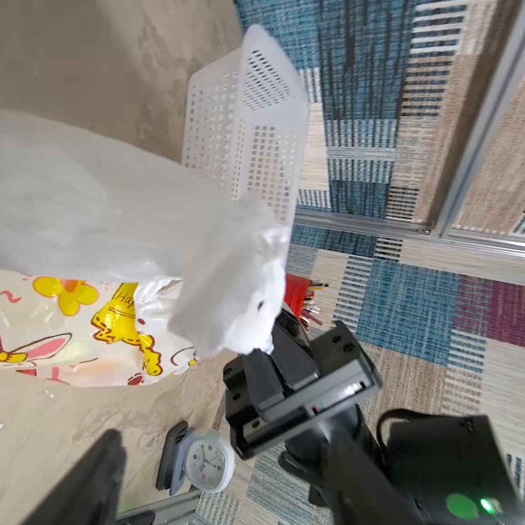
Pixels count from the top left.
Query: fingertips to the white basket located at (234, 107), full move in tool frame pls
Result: You'd move 0.3 inches to the right, 3.3 inches up and 12.9 inches forward.
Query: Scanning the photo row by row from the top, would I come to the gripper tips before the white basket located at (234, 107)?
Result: No.
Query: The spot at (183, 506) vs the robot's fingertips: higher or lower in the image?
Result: The spot at (183, 506) is lower in the image.
